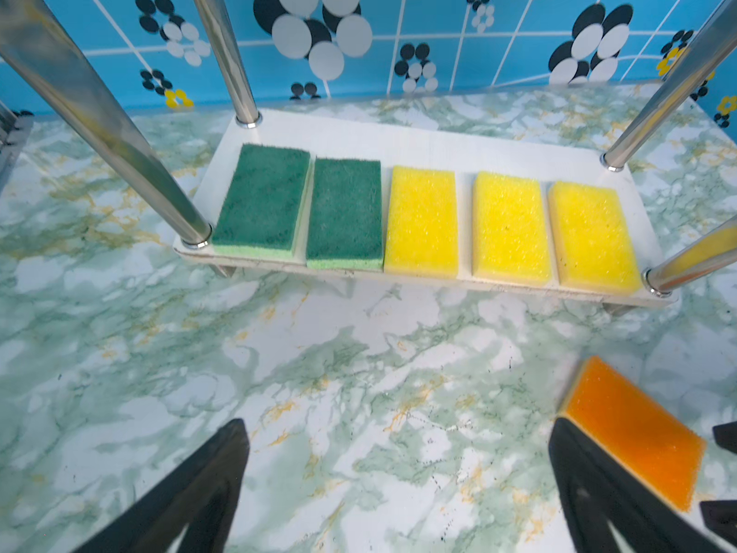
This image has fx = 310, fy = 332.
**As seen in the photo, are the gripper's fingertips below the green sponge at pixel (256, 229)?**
yes

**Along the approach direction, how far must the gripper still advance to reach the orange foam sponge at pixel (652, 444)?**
11.8 cm

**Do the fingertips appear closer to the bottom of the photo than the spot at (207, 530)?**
no

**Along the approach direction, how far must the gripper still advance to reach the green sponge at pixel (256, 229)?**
20.2 cm

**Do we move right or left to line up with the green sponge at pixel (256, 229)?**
left

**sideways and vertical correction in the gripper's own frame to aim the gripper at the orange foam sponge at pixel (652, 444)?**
23.7 cm right / 18.6 cm down

